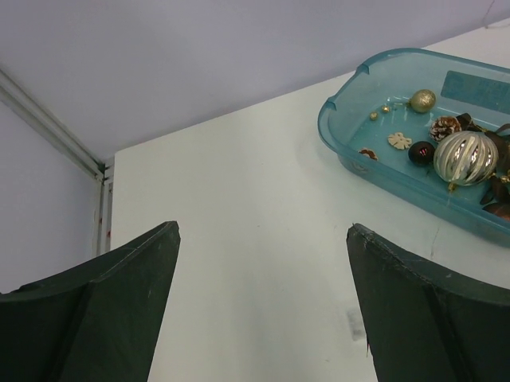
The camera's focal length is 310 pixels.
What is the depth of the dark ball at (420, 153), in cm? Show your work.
Real span ~ 3.7 cm
Edges: (418, 165), (423, 141)
Span in pixels = sqrt((423 - 418)**2 + (165 - 141)**2) = 25 px
Distance from the camera = focal length * real span / span in pixels = 310 * 3.7 / 25 = 45.9 cm
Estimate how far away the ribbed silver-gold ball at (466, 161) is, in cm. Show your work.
Real span ~ 7.4 cm
Edges: (466, 130), (466, 185)
Span in pixels = 185 - 130 = 55 px
Distance from the camera = focal length * real span / span in pixels = 310 * 7.4 / 55 = 41.7 cm
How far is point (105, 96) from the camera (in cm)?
56.9
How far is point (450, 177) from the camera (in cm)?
42.5
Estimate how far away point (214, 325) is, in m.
0.423
